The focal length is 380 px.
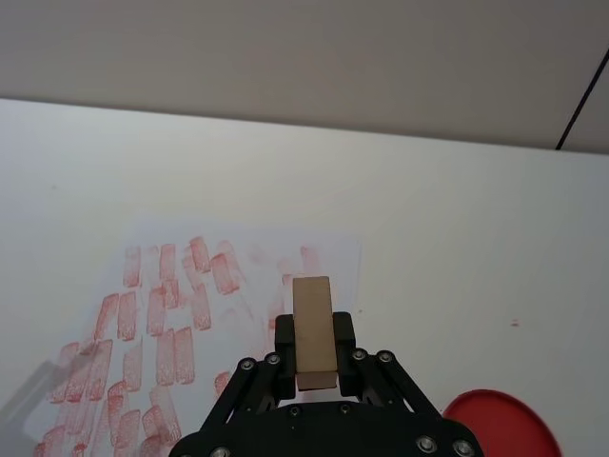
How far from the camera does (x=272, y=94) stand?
1.395 feet

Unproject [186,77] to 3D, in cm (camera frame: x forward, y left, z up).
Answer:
(43.7, 13.9, 17.7)

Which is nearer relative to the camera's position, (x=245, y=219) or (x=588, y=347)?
(x=588, y=347)

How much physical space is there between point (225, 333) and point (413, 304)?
143 mm

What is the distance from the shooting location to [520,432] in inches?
8.54

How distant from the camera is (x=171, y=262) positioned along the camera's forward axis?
12.58 inches

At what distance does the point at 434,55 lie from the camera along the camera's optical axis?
349 mm

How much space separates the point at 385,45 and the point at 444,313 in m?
0.251

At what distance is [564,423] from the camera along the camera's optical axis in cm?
22.8

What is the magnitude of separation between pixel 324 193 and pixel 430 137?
0.146m

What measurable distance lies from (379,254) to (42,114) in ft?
1.538

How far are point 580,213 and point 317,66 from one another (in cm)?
28.3

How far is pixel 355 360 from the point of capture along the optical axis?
0.499 ft

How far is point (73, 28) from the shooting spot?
425 mm

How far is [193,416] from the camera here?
23.9 centimetres

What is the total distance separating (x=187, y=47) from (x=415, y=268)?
33.5cm

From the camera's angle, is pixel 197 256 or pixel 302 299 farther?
pixel 197 256

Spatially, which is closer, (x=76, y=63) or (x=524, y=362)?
(x=524, y=362)

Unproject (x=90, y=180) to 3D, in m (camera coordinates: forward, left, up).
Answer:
(0.392, 0.225, 0.051)

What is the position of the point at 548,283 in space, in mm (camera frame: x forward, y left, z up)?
(286, -188, -42)

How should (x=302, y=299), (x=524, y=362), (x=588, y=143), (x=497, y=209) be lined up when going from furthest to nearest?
1. (x=588, y=143)
2. (x=497, y=209)
3. (x=524, y=362)
4. (x=302, y=299)

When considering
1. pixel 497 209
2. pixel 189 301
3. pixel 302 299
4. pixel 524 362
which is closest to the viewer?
pixel 302 299

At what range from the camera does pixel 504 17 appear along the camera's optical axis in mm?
312
